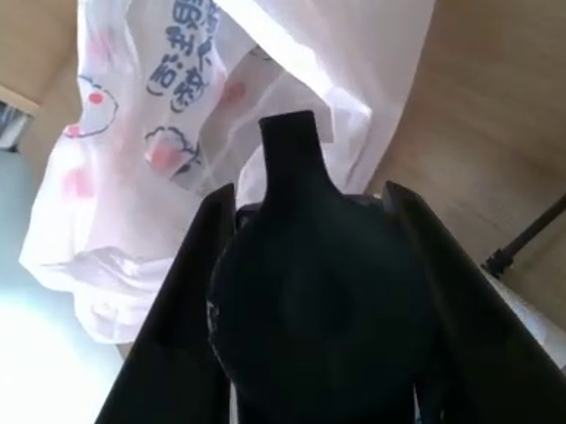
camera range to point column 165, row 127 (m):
0.409
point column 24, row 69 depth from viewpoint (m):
0.640
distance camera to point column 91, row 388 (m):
1.562
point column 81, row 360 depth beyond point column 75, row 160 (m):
1.257
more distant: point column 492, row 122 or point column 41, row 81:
point column 41, row 81
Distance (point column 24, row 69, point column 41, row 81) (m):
0.026
